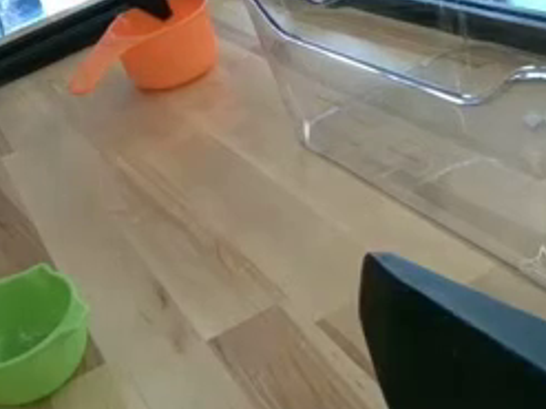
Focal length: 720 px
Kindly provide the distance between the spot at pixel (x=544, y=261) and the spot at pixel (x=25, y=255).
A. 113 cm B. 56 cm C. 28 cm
C. 28 cm
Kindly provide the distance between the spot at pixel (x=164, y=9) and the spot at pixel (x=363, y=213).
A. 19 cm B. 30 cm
B. 30 cm
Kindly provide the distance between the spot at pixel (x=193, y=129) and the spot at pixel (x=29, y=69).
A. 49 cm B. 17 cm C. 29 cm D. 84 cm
C. 29 cm
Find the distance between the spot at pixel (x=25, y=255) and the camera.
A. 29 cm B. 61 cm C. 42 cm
C. 42 cm
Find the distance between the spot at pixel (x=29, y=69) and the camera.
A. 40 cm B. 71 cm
B. 71 cm
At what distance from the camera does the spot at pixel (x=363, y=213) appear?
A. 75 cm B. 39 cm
B. 39 cm
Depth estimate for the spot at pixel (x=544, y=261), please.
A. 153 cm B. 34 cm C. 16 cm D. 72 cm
B. 34 cm
